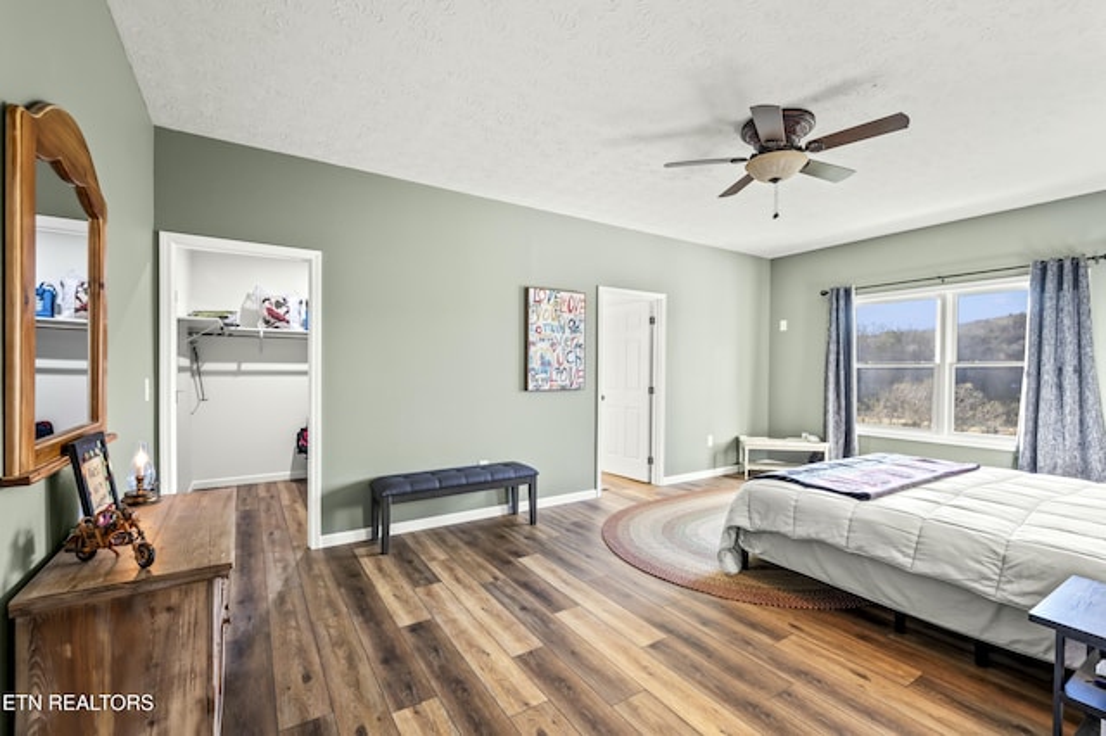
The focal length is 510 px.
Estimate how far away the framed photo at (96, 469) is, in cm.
158.6
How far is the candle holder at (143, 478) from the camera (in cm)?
199.5
